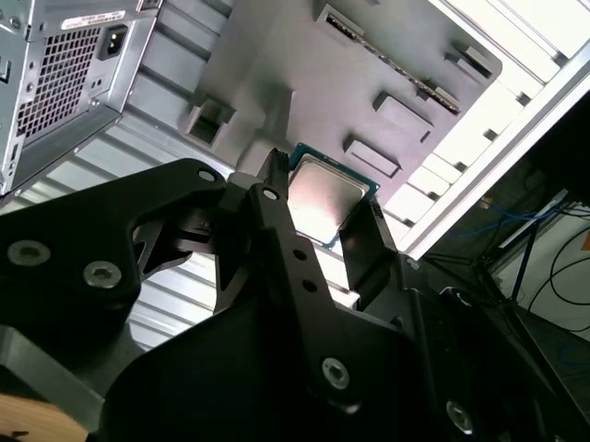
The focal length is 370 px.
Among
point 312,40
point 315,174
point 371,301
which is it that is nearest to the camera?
point 371,301

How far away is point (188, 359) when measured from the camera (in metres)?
0.062

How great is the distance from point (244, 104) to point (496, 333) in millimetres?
283

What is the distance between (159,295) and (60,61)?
318 mm

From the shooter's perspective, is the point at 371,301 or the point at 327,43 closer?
the point at 371,301

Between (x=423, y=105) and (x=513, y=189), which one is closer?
(x=423, y=105)

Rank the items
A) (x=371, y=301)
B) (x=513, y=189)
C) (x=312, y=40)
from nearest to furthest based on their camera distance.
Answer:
1. (x=371, y=301)
2. (x=312, y=40)
3. (x=513, y=189)

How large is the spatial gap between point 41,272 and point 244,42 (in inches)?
11.35

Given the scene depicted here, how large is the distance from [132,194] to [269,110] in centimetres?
26.1

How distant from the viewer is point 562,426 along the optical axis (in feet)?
0.268

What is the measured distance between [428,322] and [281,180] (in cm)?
6.6

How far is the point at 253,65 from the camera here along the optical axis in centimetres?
31.2

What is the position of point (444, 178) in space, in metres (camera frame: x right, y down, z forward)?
(0.155, -0.042, 0.374)

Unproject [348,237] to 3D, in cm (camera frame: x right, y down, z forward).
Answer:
(2.2, 0.8, 15.2)

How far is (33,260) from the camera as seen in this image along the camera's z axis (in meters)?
0.062

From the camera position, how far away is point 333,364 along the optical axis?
0.064 metres

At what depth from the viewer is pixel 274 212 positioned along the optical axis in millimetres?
103

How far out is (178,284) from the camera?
0.457m

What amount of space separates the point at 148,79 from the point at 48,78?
120mm

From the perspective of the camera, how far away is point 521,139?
0.350 metres

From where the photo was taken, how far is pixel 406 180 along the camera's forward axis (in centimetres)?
36.7

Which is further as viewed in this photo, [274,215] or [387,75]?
[387,75]

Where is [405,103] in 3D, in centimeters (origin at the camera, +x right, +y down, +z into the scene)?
(9.9, -10.3, 32.6)
